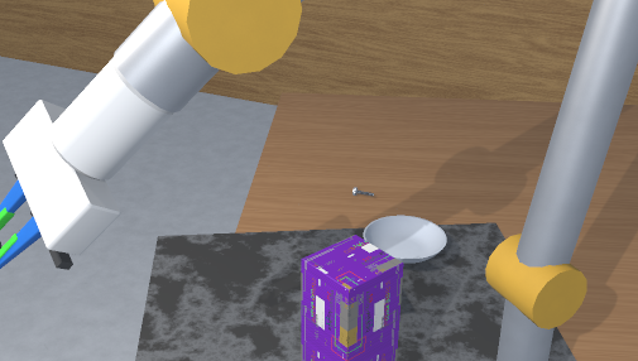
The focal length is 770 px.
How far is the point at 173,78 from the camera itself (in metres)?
0.45

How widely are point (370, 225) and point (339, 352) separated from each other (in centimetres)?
42.6

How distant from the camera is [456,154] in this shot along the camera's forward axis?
1517mm

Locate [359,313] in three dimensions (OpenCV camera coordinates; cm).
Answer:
(4.1, 13.6, 78.8)

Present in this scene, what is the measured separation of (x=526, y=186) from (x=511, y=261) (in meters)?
0.65

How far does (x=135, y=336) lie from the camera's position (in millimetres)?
2374

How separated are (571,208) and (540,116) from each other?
100.9 centimetres

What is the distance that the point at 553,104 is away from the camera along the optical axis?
176.1cm

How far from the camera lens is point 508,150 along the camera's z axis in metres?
1.53

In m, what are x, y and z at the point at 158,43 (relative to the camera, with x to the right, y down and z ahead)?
(-0.093, -0.079, 0.443)

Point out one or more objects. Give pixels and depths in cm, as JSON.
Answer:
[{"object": "bowl", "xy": [406, 237], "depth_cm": 122.7}, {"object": "box", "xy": [350, 333], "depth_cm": 79.1}]

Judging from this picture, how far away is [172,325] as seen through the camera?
40.62 inches

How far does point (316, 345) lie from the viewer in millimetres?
841

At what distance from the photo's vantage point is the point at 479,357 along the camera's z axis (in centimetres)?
97.9

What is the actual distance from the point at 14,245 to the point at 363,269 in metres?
0.39
